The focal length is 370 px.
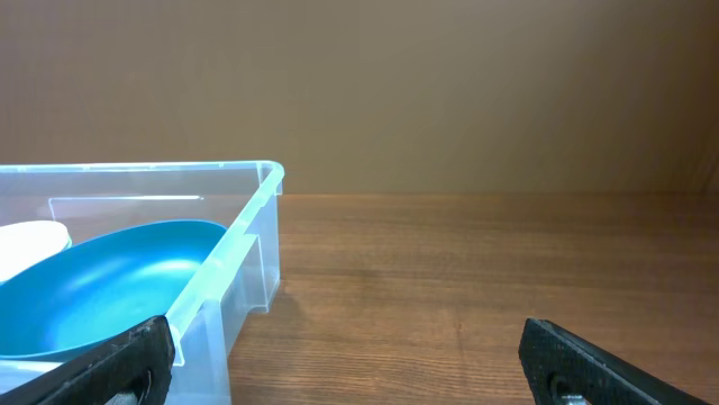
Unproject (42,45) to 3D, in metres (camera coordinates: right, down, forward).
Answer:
(-0.494, -0.245, 0.569)

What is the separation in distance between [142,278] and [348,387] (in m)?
0.251

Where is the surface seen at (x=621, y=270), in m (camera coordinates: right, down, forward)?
(0.310, 0.081, 0.421)

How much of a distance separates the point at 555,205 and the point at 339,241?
349 millimetres

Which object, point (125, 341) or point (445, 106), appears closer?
point (125, 341)

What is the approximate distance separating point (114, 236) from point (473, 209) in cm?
48.2

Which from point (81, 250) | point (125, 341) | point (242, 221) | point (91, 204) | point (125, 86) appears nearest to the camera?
point (125, 341)

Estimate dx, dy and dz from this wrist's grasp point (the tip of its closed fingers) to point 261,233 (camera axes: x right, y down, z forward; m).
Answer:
(-0.086, -0.006, 0.235)

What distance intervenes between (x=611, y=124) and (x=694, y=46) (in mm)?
134

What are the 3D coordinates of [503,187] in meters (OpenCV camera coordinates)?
(0.250, -0.023, 0.616)

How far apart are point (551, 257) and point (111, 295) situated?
1.631 feet

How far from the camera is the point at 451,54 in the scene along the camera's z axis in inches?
20.87

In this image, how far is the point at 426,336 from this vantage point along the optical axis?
13.43 inches

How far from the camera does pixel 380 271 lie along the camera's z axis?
43.6 centimetres

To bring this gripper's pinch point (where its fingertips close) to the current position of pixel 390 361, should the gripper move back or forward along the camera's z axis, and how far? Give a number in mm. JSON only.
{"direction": "forward", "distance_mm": 222}

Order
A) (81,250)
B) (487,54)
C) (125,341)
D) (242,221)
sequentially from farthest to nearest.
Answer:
1. (487,54)
2. (81,250)
3. (242,221)
4. (125,341)

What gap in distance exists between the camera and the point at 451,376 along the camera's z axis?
0.991 ft

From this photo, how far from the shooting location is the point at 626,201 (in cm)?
57.8

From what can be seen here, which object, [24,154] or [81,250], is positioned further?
[24,154]

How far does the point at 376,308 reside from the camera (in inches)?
14.89

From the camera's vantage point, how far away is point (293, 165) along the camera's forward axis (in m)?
0.627

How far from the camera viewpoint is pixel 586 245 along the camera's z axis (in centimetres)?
47.0

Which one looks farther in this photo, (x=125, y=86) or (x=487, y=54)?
(x=125, y=86)

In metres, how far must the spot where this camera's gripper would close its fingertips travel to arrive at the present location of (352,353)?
0.253

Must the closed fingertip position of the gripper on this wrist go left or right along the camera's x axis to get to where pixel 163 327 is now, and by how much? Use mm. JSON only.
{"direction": "left", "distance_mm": 48}

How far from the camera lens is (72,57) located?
0.574 metres

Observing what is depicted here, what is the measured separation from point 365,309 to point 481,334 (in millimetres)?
114
